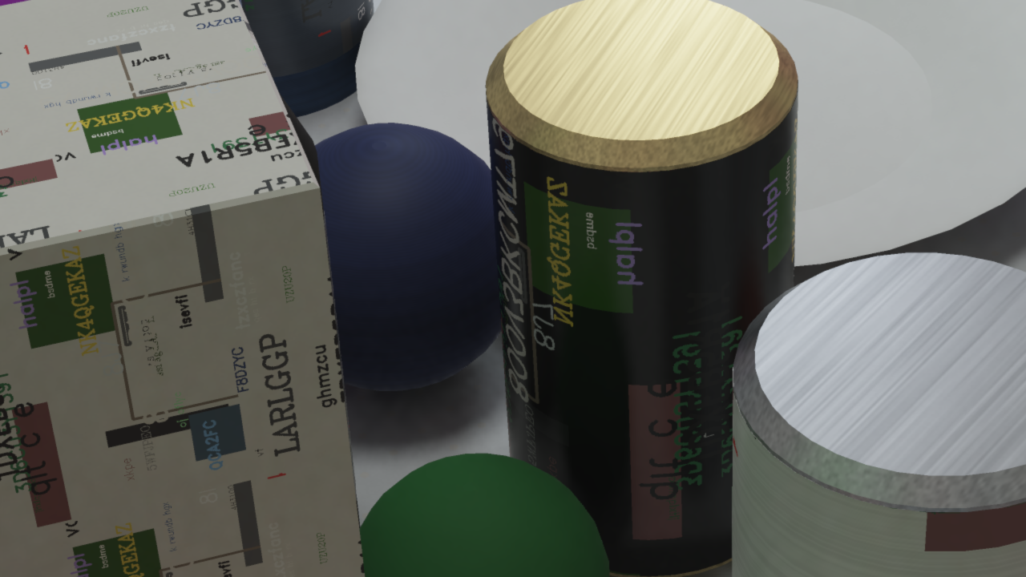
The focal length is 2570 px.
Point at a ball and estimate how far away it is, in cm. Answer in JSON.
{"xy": [409, 254], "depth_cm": 60.8}
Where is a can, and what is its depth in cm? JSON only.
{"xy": [639, 256], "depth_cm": 53.1}
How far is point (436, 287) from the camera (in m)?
0.610
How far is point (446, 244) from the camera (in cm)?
61.1
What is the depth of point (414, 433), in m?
0.638
